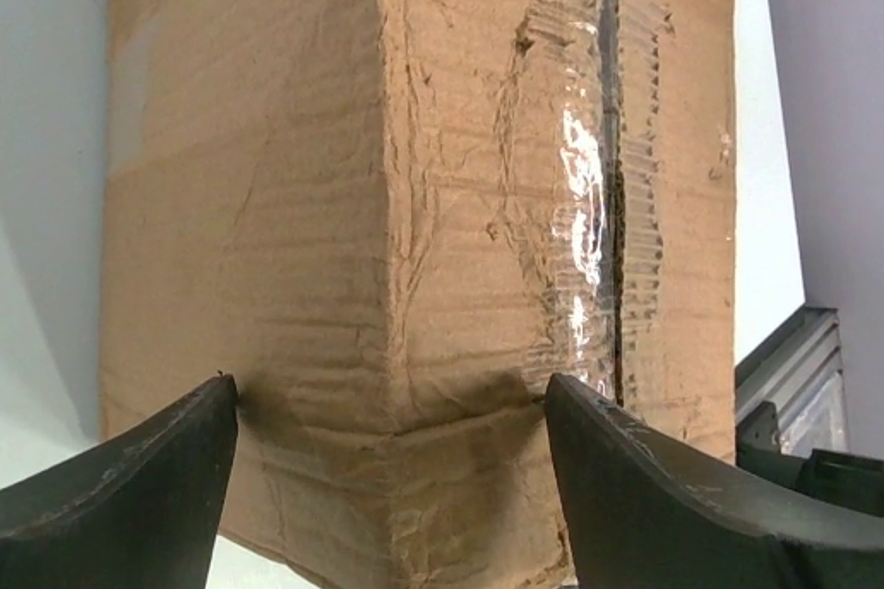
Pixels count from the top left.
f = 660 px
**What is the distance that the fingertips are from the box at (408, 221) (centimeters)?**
4.5

